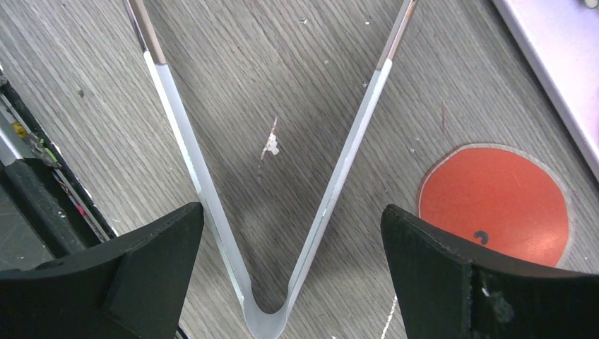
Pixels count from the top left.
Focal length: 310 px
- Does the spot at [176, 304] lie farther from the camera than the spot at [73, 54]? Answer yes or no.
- no
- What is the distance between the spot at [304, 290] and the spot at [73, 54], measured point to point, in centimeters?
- 17.9 cm
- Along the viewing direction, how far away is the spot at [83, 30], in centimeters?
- 16.3 cm
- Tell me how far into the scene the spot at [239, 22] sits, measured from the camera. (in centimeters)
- 16.3 cm
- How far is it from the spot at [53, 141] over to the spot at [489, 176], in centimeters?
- 23.9 cm
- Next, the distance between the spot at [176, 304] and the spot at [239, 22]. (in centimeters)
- 14.0 cm
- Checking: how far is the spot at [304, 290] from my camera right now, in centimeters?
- 16.9 cm
